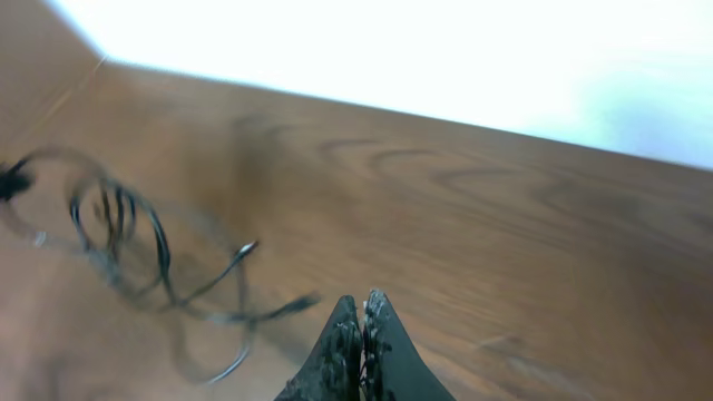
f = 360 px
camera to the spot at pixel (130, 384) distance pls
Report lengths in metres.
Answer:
about 0.480 m
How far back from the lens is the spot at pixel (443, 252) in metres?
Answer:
about 0.467 m
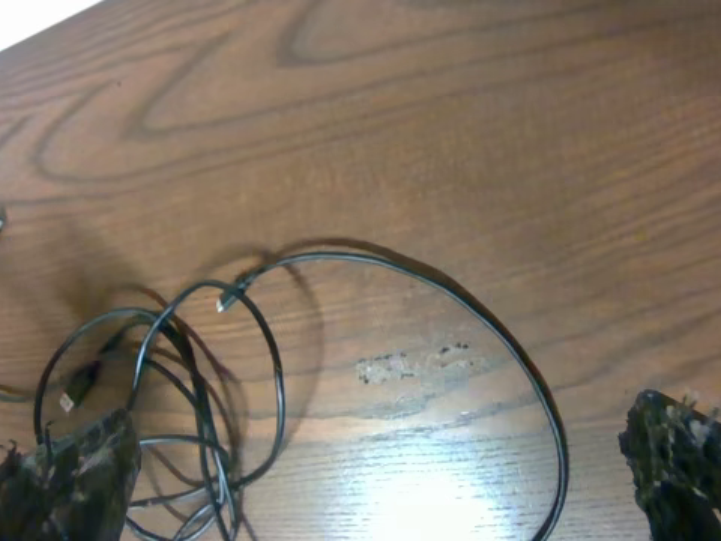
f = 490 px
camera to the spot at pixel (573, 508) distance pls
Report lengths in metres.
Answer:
about 0.266 m
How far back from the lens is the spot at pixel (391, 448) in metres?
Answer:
about 0.303 m
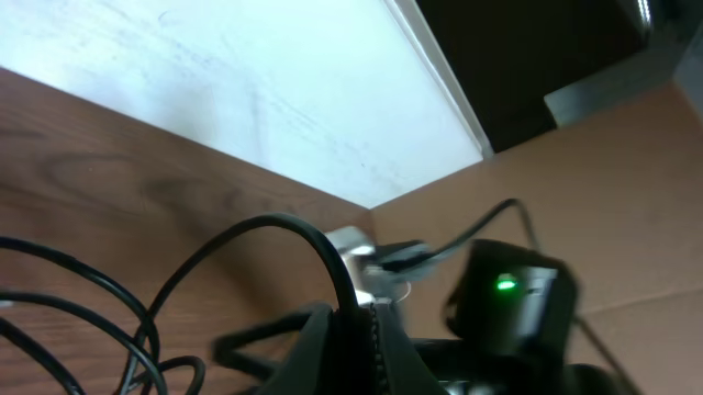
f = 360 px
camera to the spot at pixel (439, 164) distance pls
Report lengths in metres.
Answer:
about 0.893 m
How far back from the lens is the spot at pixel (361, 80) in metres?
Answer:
about 0.524 m
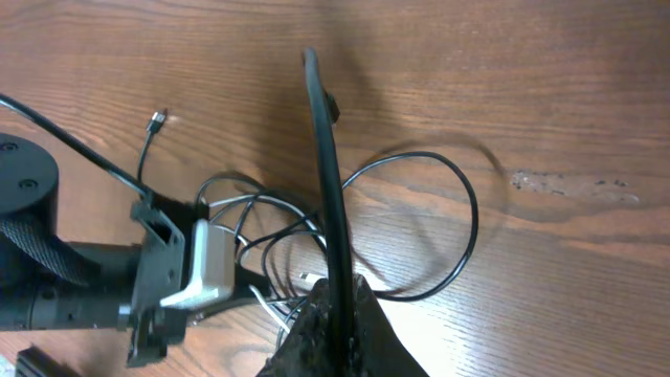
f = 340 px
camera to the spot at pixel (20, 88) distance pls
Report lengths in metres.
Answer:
about 0.645 m
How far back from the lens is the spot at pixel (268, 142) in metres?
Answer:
about 0.385 m
